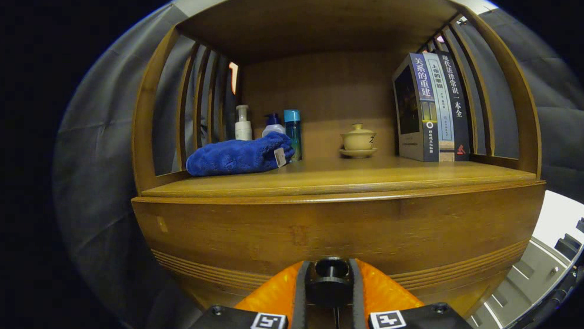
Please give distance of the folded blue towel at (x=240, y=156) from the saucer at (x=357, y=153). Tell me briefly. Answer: Estimated: 23.9 cm.
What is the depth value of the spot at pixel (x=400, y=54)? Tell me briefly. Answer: Approximately 42.2 cm.
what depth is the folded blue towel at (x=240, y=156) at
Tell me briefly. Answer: I'd estimate 29.5 cm.
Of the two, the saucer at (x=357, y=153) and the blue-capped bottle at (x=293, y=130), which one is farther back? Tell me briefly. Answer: The blue-capped bottle.
